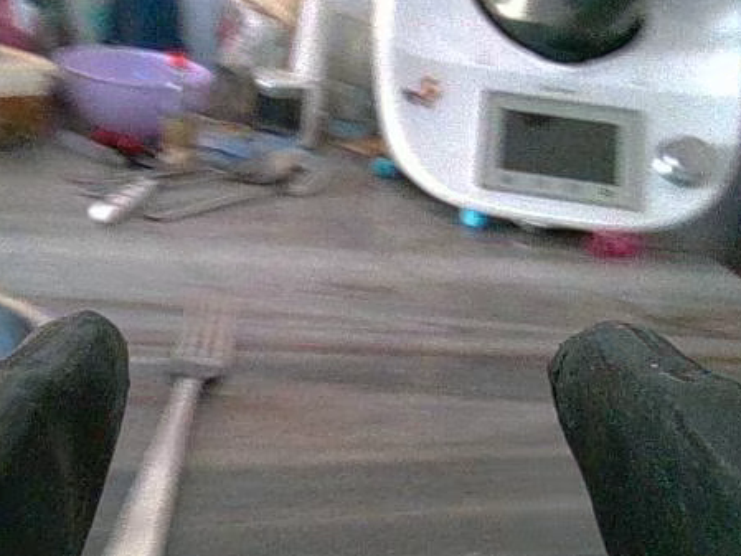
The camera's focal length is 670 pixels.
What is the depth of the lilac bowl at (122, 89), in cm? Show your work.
Physical size ≈ 12.1 cm
Edge pixels: (62, 78), (205, 106)
Size in pixels = √((205 - 62)² + (106 - 78)²) = 146 px
Depth = focal length · physical size / size in pixels = 670 · 12.1 / 146 = 55.5 cm
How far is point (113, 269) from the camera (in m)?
0.365
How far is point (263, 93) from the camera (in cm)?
63.5
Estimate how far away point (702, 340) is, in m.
0.374
